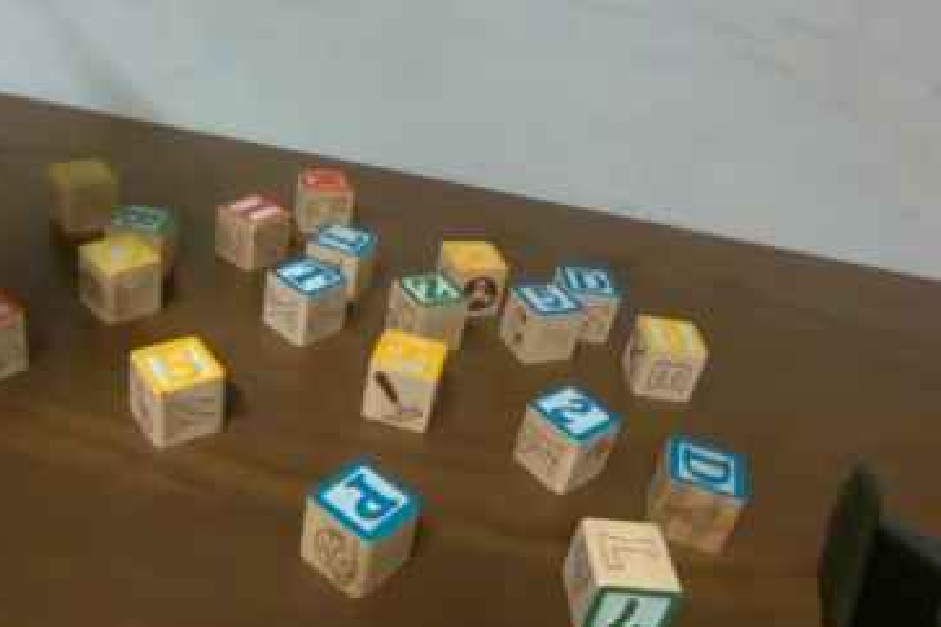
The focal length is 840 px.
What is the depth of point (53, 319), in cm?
40.8
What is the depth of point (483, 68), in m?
0.585
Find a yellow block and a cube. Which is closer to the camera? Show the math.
Yellow block: at (410, 353), depth ~ 37.6 cm
Cube: at (180, 379), depth ~ 33.7 cm
Compare the depths: 33.7 < 37.6
Closer: cube
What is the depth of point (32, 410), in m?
0.353
